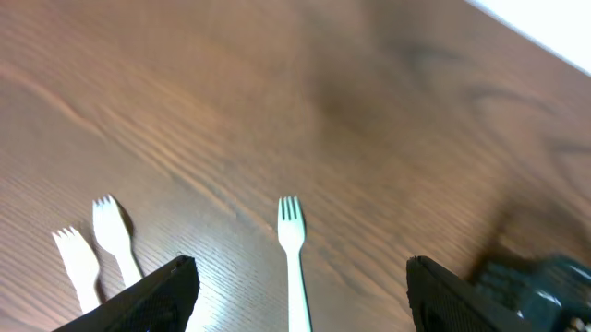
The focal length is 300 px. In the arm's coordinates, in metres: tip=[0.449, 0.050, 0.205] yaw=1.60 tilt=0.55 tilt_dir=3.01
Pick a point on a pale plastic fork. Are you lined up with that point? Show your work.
Pale plastic fork: at (80, 262)
Going straight down, the gripper lands at: (277, 218)
Offset right in the image ~ -0.189 m
Offset up in the image ~ -0.042 m
Image right, in the arm's axes = (cos(yaw), sin(yaw)) = (cos(1.60), sin(1.60)) = (-0.029, 1.000)
Image up, in the arm's axes = (-sin(yaw), cos(yaw)) = (-1.000, -0.029)
Move = offset right * image right + offset up * image up = -0.189 * (-0.029, 1.000) + (-0.042) * (-1.000, -0.029) = (0.047, -0.188) m
Goal = tip + move = (0.449, 0.050) + (0.047, -0.188) = (0.496, -0.138) m
Distance to move = sqrt(0.047**2 + (-0.188)**2) = 0.194 m
Lined up (within 0.02 m)? 0.194 >= 0.02, so no
